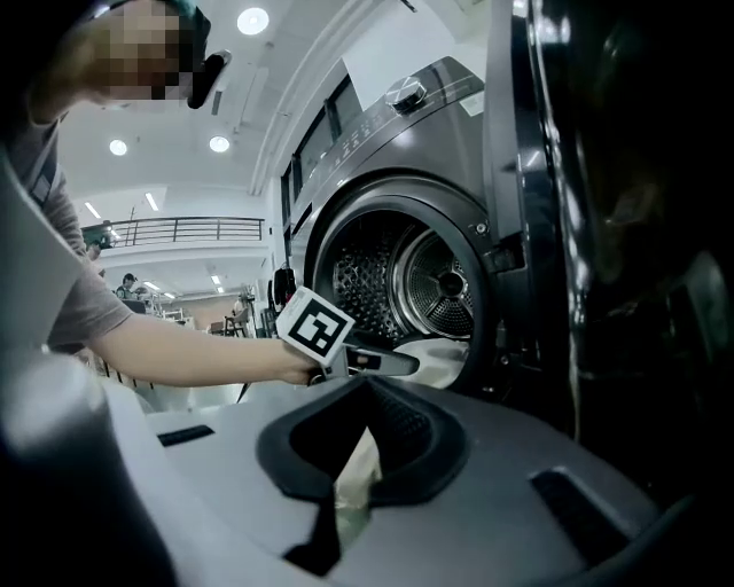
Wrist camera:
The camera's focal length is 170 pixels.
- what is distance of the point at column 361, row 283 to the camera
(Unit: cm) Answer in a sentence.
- Measured from the camera, the point at column 361, row 283 is 68.7 cm away.
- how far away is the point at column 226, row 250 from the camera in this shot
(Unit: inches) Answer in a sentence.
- The point at column 226, row 250 has a depth from the camera of 153.3 in.
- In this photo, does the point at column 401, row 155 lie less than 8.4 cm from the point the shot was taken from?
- nope
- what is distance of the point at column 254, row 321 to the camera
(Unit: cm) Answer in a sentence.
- The depth of the point at column 254, row 321 is 373.3 cm.
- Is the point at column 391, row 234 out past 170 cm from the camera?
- nope
